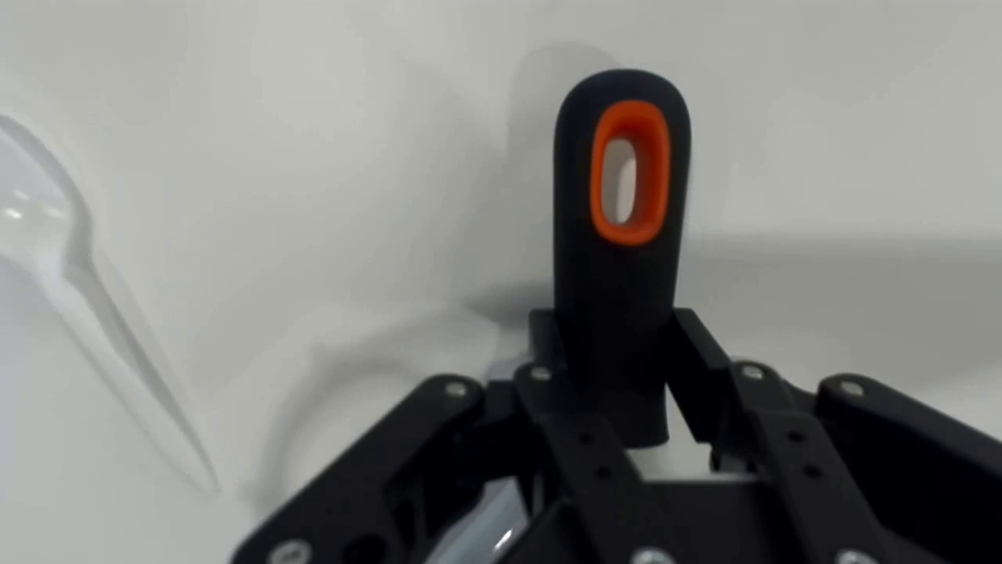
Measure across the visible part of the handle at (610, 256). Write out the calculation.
Real size ≈ 3.3 cm
Endpoints: (554, 252), (677, 261)
Apparent size = √((677 - 554)² + (261 - 252)²) = 123 px
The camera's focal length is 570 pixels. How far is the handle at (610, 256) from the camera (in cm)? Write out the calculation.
Depth = focal length · real size / apparent size = 570 · 3.3 / 123 = 15.3 cm
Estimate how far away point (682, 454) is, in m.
0.196
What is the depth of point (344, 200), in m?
0.190
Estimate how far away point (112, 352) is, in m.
0.197
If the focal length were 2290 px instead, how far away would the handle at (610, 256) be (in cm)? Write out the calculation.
Depth = focal length · real size / apparent size = 2290 · 3.3 / 123 = 61.4 cm
